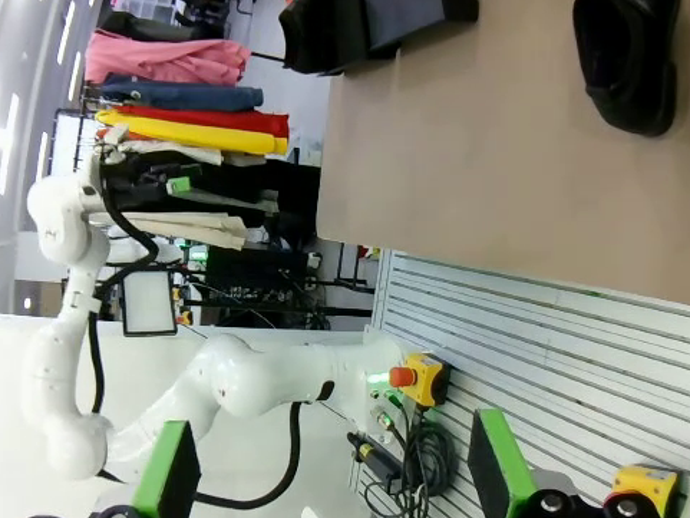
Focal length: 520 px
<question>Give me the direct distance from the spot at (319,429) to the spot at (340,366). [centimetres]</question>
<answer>Approximately 108.2 cm.</answer>
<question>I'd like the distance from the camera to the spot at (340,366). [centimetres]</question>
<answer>Around 99.9 cm.</answer>
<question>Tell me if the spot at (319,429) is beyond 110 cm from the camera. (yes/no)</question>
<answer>Yes</answer>
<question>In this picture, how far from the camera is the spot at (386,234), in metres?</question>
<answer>About 0.904 m.</answer>
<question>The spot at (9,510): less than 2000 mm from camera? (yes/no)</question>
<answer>Yes</answer>
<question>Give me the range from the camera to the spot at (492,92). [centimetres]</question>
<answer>Roughly 67.6 cm from the viewpoint.</answer>
